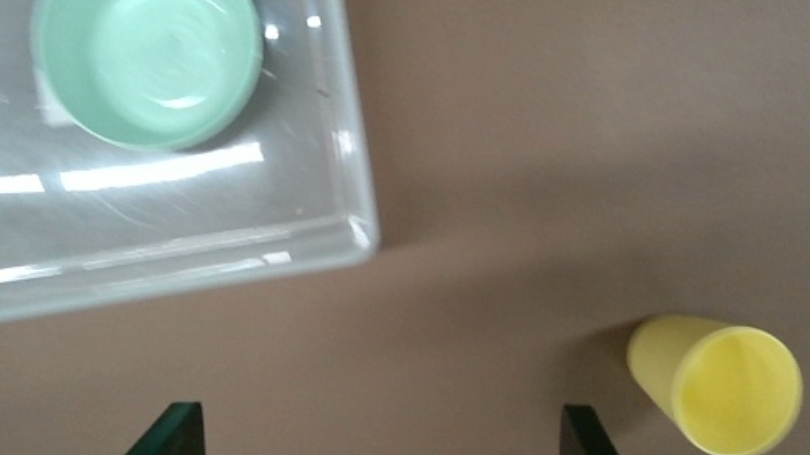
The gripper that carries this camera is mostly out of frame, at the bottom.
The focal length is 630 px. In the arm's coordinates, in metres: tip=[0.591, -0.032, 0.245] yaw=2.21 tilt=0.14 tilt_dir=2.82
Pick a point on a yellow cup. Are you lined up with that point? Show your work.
Yellow cup: at (721, 379)
Spot straight below the gripper: (362, 299)
Offset right in the image ≈ 0.231 m
Offset up in the image ≈ -0.056 m
Image right, in the arm's axes = (cos(yaw), sin(yaw)) = (cos(2.21), sin(2.21)) = (-0.597, 0.803)
Image up, in the arm's axes = (-sin(yaw), cos(yaw)) = (-0.803, -0.597)
Move = offset right · image right + offset up · image up = 0.231 · (-0.597, 0.803) + (-0.056) · (-0.803, -0.597) = (-0.093, 0.219) m
Goal = tip + move = (0.591, -0.032) + (-0.093, 0.219) = (0.498, 0.187) m
Distance to move = √((-0.093)² + 0.219²) = 0.238 m
Lined up (within 0.02 m)? 0.238 ≥ 0.02, so no
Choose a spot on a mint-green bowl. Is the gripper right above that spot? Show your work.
Mint-green bowl: at (143, 30)
Spot straight below the gripper: (362, 299)
Offset right in the image ≈ -0.132 m
Offset up in the image ≈ 0.171 m
Image right, in the arm's axes = (cos(yaw), sin(yaw)) = (cos(2.21), sin(2.21)) = (-0.597, 0.803)
Image up, in the arm's axes = (-sin(yaw), cos(yaw)) = (-0.803, -0.597)
Move = offset right · image right + offset up · image up = -0.132 · (-0.597, 0.803) + 0.171 · (-0.803, -0.597) = (-0.059, -0.208) m
Goal = tip + move = (0.591, -0.032) + (-0.059, -0.208) = (0.532, -0.240) m
Distance to move = √((-0.059)² + (-0.208)²) = 0.216 m
Lined up (within 0.02 m)? 0.216 ≥ 0.02, so no
